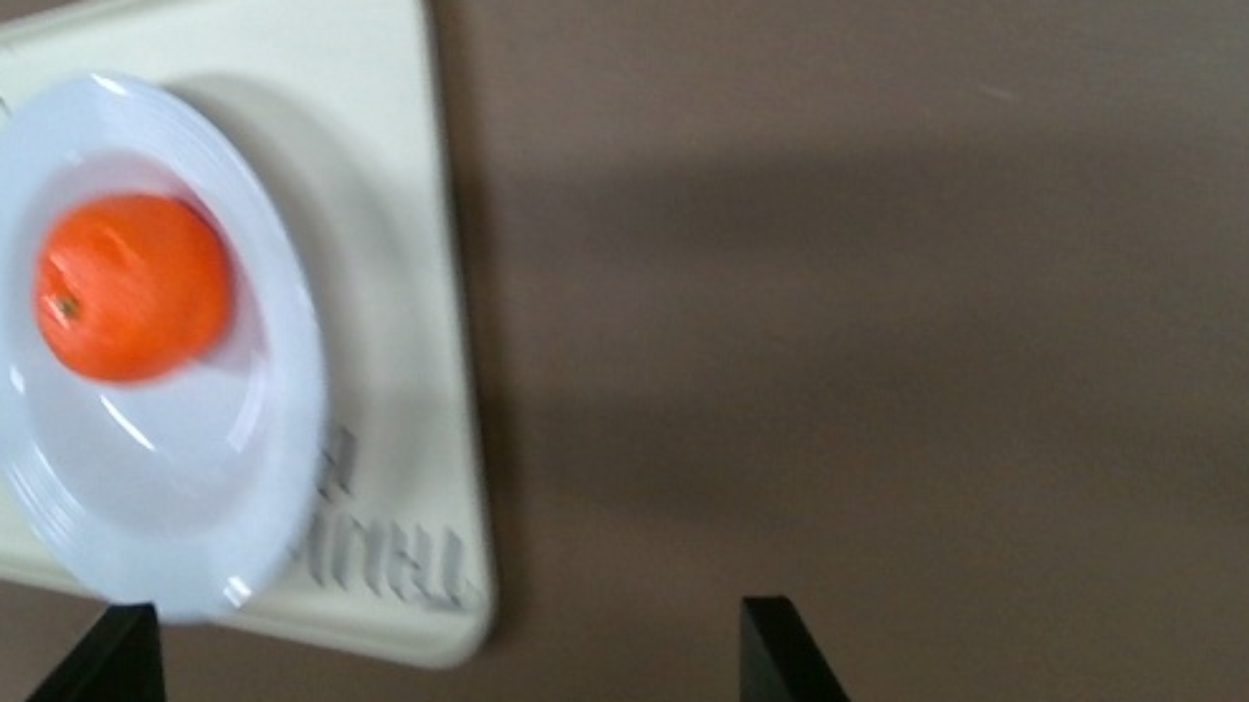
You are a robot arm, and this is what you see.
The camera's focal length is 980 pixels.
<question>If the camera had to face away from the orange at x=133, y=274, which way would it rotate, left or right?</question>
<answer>right</answer>
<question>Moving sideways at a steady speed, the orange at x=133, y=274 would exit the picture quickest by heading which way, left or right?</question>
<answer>left</answer>
